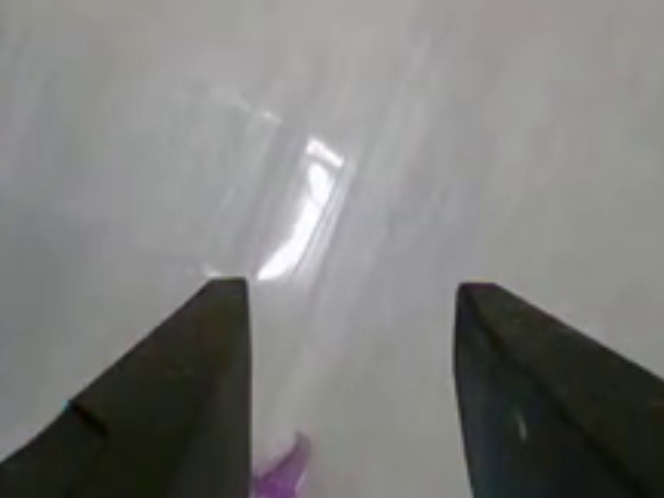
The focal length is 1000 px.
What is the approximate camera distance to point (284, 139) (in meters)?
0.299

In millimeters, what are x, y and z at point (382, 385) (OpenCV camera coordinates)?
(14, 40, 306)

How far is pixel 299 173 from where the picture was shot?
11.82 inches

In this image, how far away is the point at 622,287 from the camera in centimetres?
32.7

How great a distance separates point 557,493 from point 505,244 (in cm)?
23.9

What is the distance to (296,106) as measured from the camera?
30.0 cm

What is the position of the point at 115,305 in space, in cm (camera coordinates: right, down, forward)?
(-6.3, 1.6, 28.6)

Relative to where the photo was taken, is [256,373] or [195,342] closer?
[195,342]

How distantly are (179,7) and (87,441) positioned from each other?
9.41 inches

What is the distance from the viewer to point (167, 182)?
29.0 cm

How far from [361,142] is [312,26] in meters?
0.039

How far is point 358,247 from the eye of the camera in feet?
0.999

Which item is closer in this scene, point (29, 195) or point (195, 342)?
point (195, 342)

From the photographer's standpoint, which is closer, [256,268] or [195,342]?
[195,342]

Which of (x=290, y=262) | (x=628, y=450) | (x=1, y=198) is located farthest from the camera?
(x=290, y=262)

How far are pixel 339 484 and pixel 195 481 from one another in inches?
9.48

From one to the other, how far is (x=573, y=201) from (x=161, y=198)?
131mm

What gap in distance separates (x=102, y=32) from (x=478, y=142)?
0.395ft

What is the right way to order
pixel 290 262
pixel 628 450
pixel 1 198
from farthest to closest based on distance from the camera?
pixel 290 262 > pixel 1 198 > pixel 628 450

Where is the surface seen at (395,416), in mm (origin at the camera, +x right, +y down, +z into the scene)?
(18, 49, 307)

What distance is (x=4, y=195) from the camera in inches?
10.96

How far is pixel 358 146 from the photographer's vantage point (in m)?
0.305

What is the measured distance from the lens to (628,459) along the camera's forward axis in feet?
0.232
